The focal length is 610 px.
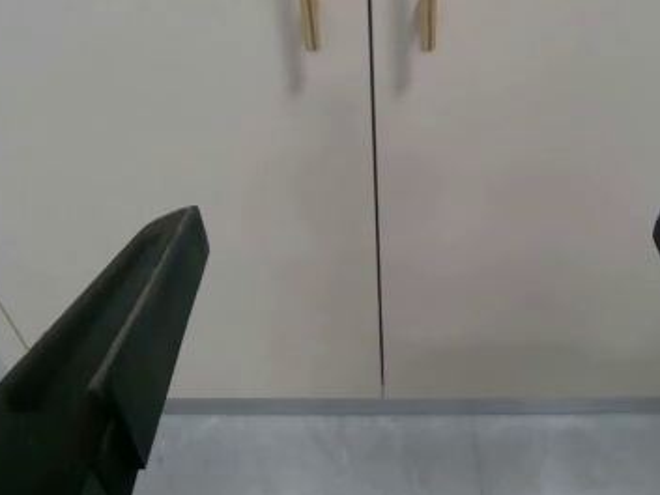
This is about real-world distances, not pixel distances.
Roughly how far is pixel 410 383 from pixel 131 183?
368mm

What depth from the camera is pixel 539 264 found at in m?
0.563

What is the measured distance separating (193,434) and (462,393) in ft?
1.214

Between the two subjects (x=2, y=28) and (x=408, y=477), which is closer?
(x=2, y=28)

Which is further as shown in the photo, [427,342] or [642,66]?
[427,342]

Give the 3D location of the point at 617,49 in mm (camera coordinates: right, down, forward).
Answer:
(207, -143, 421)

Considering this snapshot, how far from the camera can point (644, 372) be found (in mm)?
663

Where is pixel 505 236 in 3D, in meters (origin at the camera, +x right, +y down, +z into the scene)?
(0.160, -0.010, 0.542)

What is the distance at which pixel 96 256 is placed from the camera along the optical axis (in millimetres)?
590

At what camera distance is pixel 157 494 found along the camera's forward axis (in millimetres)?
783

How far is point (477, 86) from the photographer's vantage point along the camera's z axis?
44.9 centimetres

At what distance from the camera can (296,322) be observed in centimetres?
63.1

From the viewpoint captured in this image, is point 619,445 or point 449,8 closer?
point 449,8

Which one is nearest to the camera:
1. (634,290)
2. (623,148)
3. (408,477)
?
(623,148)

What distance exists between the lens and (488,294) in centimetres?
59.2

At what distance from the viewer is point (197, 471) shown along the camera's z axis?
31.45 inches

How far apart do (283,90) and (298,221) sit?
0.124m

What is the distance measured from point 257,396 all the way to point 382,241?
275 millimetres

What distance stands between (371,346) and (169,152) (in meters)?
0.290

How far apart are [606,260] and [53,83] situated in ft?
1.609

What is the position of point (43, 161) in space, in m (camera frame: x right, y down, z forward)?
(-0.230, -0.070, 0.519)

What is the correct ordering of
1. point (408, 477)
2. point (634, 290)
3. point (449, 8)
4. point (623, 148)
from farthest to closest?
point (408, 477) > point (634, 290) > point (623, 148) > point (449, 8)

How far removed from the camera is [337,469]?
0.780 meters
